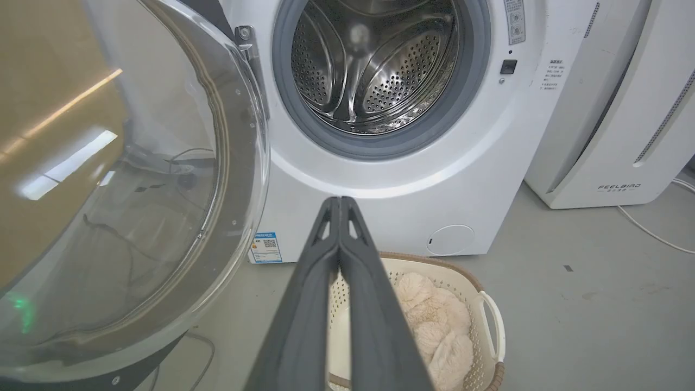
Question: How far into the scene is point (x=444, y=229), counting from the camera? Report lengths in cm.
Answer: ~62.2 centimeters

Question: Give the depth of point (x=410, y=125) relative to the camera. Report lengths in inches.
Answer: ~20.2 inches

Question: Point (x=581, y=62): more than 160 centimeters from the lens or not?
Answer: nope

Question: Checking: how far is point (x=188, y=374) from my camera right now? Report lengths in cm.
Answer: ~50.8 centimeters

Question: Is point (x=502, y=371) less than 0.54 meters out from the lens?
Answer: yep

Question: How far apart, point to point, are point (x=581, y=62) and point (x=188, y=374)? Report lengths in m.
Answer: ~1.185 meters

